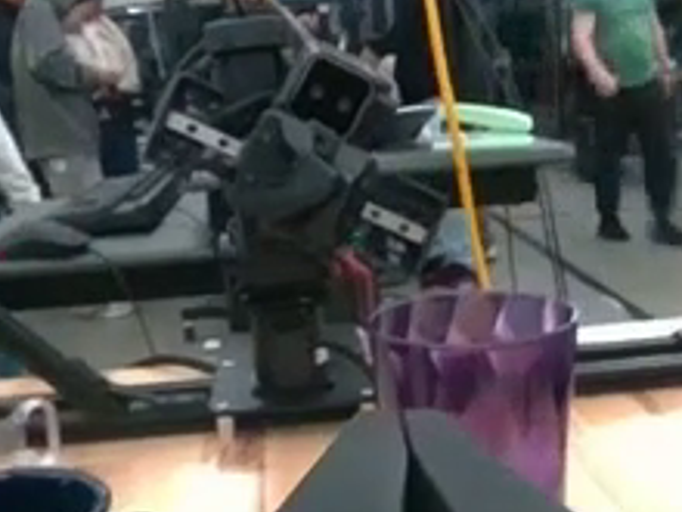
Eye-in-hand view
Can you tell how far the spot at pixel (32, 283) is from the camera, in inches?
45.9
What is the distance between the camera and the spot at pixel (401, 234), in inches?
24.3
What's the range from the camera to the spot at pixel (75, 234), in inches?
49.3
